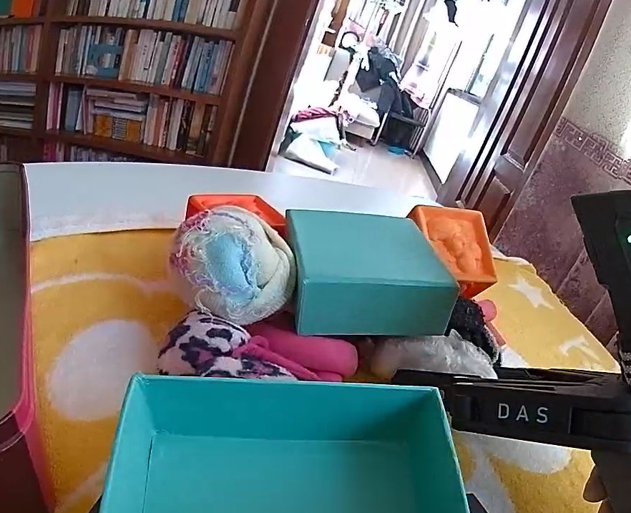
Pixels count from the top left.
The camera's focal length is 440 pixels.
Taking depth into account, the spot at column 46, row 476 and the spot at column 247, row 219 are 14.6 cm apart.
Taking depth into account, the spot at column 508, row 89 and the spot at column 466, row 345 are 147.3 cm apart.
Taking depth into account, the spot at column 287, row 69 and the spot at column 8, row 402 are 164.5 cm apart.
